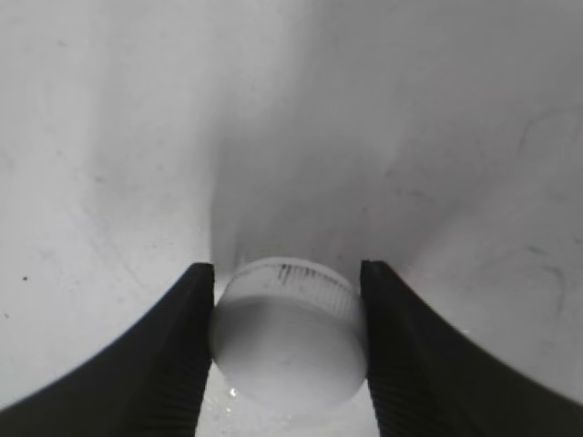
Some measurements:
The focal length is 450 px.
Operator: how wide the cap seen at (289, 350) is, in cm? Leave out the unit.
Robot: 3.6
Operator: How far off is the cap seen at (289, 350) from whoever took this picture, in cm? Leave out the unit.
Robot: 10.3
